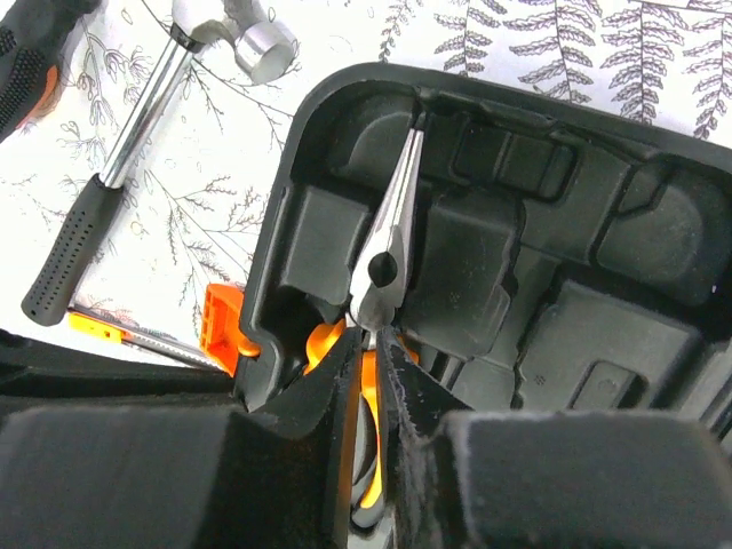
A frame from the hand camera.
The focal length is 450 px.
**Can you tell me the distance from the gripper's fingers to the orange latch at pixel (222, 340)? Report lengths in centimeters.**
9.6 cm

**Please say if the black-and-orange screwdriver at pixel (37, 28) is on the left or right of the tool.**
left

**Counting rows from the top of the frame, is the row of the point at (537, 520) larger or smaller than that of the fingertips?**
larger

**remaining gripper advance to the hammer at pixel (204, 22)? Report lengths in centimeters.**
9.1 cm

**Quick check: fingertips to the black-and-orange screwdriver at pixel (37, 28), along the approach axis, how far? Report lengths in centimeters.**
11.3 cm

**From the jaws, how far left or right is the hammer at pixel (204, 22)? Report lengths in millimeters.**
left: 59 mm

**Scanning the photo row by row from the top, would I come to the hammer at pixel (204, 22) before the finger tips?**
yes

